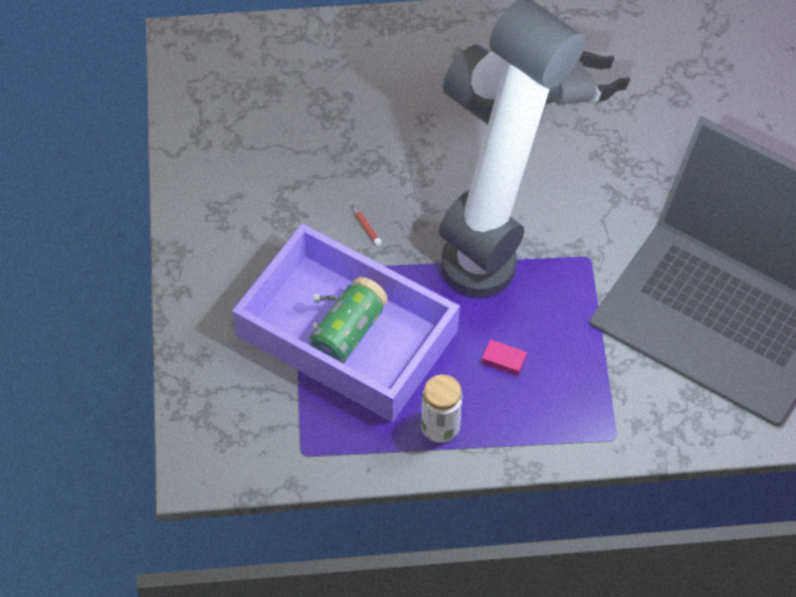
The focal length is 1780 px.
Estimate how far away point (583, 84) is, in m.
2.830
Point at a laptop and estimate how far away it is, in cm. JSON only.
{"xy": [718, 276], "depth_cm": 294.1}
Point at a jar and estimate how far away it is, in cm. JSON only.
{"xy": [441, 408], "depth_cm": 268.9}
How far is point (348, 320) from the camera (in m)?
2.814
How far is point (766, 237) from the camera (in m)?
2.902
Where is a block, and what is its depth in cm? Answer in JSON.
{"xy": [503, 357], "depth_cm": 284.4}
